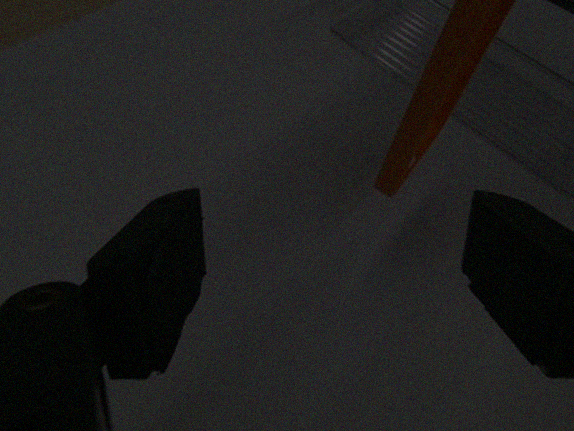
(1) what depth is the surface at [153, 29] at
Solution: 34.4 cm.
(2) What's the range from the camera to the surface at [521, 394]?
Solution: 21.1 cm.
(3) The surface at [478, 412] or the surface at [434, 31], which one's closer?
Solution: The surface at [478, 412].
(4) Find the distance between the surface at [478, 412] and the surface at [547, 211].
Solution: 15.8 cm.
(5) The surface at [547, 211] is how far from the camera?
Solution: 27.5 cm.
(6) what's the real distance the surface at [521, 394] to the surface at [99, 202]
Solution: 27.9 cm.
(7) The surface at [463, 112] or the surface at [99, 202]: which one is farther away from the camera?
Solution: The surface at [463, 112].
